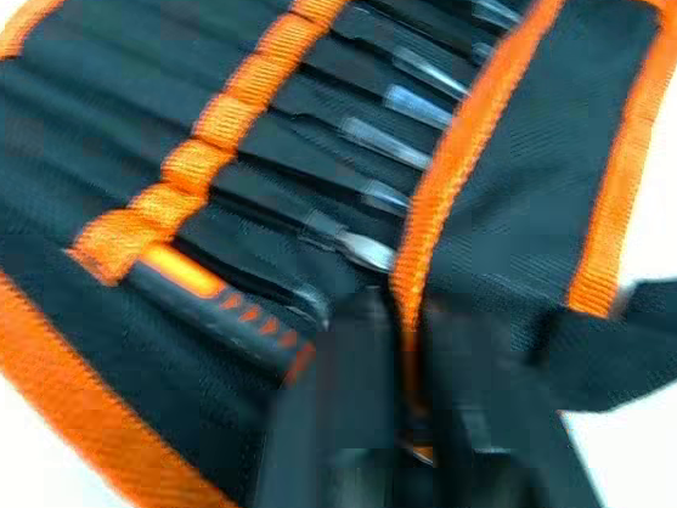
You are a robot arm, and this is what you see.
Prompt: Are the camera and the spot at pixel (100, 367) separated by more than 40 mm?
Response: Yes

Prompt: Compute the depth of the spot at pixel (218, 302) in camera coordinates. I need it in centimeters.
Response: The spot at pixel (218, 302) sits about 9.7 cm away.

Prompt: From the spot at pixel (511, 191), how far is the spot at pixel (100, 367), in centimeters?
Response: The distance is about 9.3 cm.

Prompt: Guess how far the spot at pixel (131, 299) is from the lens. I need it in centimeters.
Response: 9.9 cm.

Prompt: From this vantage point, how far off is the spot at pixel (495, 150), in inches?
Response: About 4.3 in from the camera.

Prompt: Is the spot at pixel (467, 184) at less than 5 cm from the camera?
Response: No

